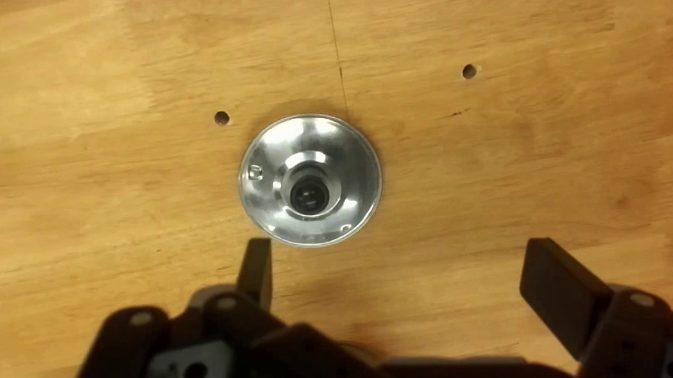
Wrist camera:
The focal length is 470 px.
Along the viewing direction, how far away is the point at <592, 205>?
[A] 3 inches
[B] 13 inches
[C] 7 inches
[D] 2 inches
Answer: [B]
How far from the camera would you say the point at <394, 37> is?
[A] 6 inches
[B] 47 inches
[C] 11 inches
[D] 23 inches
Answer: [C]
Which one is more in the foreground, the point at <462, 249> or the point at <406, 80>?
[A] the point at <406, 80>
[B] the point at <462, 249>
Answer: [A]
